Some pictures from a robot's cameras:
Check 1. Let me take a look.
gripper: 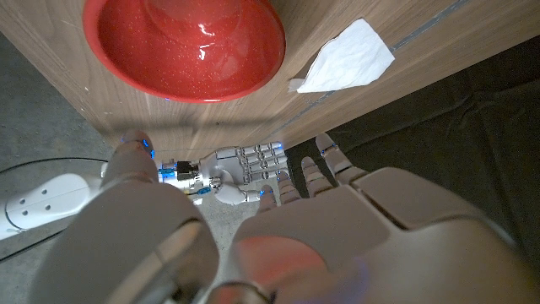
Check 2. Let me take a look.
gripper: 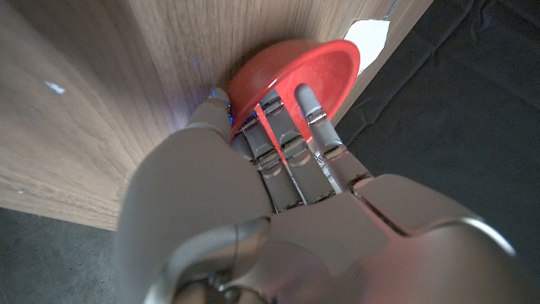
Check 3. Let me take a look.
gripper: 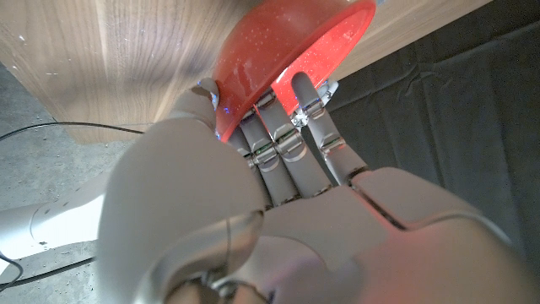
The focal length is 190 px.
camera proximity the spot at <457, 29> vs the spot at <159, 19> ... the spot at <159, 19>
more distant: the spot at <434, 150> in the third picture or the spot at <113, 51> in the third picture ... the spot at <434, 150> in the third picture
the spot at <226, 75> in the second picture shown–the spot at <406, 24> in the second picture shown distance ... 18.8 inches
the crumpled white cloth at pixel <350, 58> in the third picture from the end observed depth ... 11.5 inches
